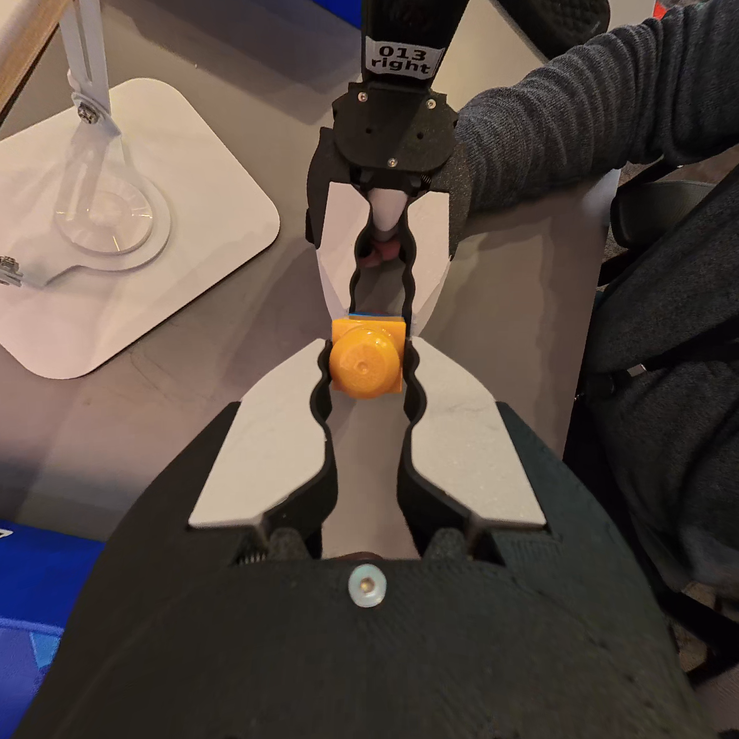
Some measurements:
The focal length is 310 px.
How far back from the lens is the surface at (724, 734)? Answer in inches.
12.5 in

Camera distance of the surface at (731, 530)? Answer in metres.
0.266 m

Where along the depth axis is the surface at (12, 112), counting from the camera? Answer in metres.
0.236 m

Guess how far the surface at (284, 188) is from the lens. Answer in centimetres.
28.8 cm

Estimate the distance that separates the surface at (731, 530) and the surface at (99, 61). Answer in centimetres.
58.6 cm

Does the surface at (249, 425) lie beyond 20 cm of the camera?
no

